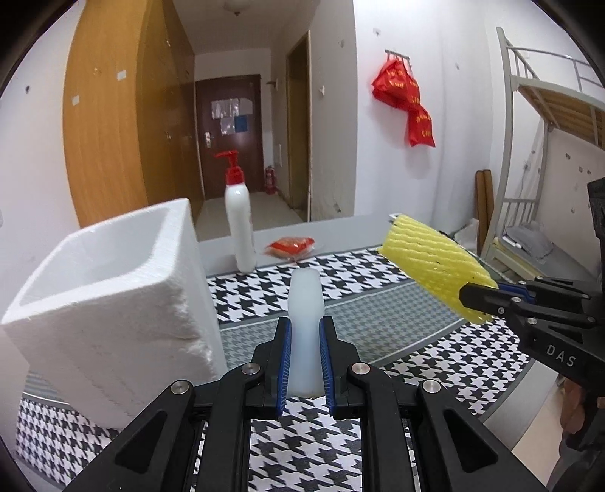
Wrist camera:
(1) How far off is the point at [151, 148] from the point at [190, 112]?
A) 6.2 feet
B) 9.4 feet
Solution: A) 6.2 feet
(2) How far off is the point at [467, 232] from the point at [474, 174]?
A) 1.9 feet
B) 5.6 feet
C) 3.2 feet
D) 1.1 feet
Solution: A) 1.9 feet
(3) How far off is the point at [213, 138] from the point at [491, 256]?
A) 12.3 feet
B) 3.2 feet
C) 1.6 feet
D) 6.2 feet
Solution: A) 12.3 feet
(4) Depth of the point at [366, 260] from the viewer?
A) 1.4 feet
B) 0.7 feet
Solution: A) 1.4 feet
